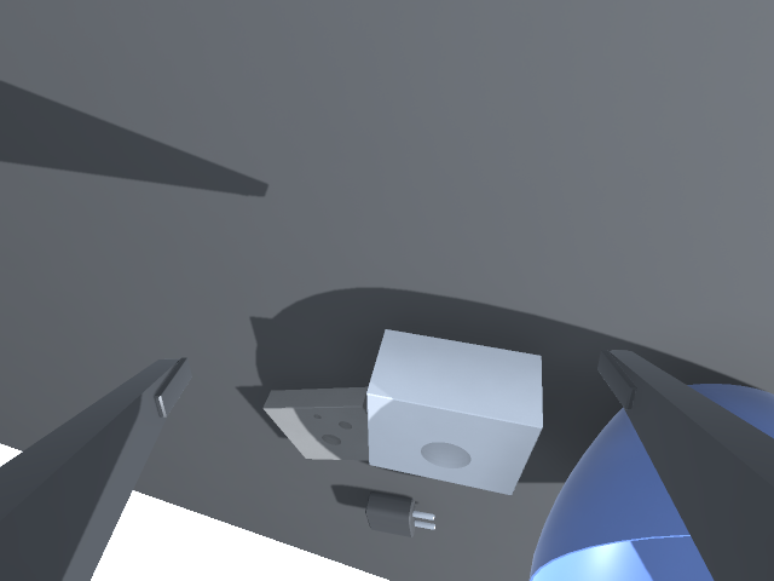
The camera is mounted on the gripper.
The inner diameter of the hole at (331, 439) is 1.3 cm.
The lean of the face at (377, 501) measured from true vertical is 1°.
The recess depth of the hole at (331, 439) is 0.4 cm.
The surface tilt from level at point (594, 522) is 79°.
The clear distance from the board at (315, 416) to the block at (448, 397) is 0.4 cm.
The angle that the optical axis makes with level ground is 45°.
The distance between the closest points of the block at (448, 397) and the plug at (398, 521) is 12.4 cm.
